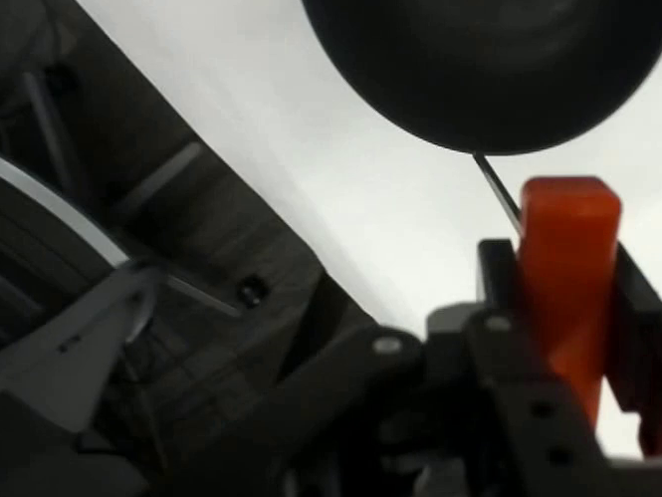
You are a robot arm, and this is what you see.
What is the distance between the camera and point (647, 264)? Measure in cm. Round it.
43
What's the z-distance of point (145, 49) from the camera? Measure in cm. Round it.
50
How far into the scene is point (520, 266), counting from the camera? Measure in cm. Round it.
14
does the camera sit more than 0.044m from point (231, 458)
Yes.
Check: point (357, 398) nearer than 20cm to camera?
Yes.
